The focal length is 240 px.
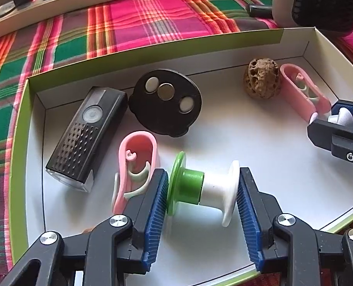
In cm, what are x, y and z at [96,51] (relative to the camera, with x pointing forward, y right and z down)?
(20.5, -7.8, -8.4)

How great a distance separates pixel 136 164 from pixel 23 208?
0.226ft

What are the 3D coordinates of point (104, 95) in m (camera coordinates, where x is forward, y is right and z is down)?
(0.144, -0.046, -0.029)

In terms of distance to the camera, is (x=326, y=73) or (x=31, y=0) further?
(x=31, y=0)

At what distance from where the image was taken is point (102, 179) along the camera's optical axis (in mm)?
137

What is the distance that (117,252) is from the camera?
0.07m

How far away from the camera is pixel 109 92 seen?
14.5 cm

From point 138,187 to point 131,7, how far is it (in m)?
0.23

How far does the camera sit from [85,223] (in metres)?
0.12

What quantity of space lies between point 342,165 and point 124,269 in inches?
5.85

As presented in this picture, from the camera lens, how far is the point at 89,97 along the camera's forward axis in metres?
0.14

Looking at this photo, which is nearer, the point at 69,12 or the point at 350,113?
the point at 350,113

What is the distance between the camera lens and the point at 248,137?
5.96 inches

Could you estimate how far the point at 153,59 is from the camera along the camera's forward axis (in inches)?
6.24

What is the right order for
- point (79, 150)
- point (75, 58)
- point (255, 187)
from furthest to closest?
point (75, 58)
point (79, 150)
point (255, 187)

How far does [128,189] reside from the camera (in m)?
0.12

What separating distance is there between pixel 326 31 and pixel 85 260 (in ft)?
0.95
